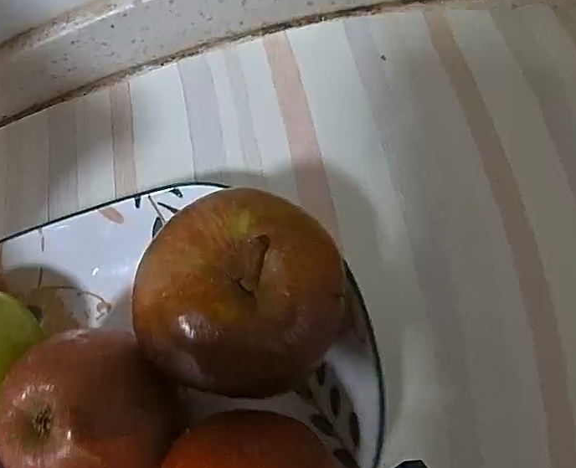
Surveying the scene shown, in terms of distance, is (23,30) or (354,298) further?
(23,30)

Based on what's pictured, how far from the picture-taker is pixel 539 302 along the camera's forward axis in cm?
19.1

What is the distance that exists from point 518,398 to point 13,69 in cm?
28.0

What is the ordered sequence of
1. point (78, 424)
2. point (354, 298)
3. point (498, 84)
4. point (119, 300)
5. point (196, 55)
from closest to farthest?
point (78, 424) < point (354, 298) < point (119, 300) < point (498, 84) < point (196, 55)

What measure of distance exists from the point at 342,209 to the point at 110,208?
0.312 ft

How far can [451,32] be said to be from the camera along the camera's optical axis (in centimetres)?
24.2

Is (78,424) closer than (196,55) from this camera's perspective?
Yes

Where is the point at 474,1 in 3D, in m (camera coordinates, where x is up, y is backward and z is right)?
(0.127, -0.248, 0.104)

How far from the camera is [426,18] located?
247mm

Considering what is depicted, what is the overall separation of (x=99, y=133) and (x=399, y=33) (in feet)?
0.527

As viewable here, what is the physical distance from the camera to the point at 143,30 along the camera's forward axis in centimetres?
24.0

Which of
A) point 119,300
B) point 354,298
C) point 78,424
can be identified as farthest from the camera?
point 119,300

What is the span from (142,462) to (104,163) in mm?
156

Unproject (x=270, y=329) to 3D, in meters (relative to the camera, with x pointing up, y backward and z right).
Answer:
(-0.026, -0.138, -0.004)

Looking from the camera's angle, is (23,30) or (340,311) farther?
(23,30)

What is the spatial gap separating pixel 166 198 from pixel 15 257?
0.076 meters

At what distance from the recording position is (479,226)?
20.6cm

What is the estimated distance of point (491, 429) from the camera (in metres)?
0.177

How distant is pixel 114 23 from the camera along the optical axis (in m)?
0.230

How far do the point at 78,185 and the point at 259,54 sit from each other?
11.2cm

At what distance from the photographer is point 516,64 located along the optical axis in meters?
0.231

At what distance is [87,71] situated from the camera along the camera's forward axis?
0.835ft

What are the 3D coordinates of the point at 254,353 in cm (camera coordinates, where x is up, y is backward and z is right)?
(-3.2, -13.8, -0.9)
